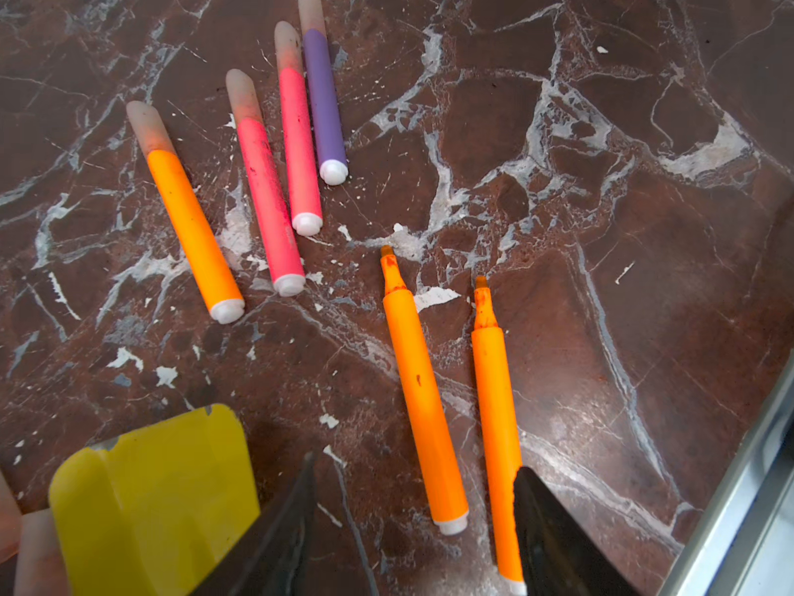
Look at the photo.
- After applying np.flipud to the image, which would appear higher, the orange pen at x=422, y=394 or the translucent pinkish pen cap at x=144, y=116? Return JSON.
- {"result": "the orange pen"}
- Would you agree or disagree that, from the camera's view, the translucent pinkish pen cap at x=144, y=116 is not on the gripper's right? Return JSON.
- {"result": "agree"}
- Trimming the picture strip by strip from its top, does the translucent pinkish pen cap at x=144, y=116 survive longer than the orange pen at x=422, y=394? Return JSON.
- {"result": "no"}
- If a laser pointer held at the purple pen at x=329, y=141 put its dot on the translucent pinkish pen cap at x=144, y=116, in which direction across the image was it shining, right or left? Return JSON.
- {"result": "left"}
- To get the purple pen at x=329, y=141 farther from the gripper, should someone slide it right or left in the camera image? Return JSON.
- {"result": "left"}
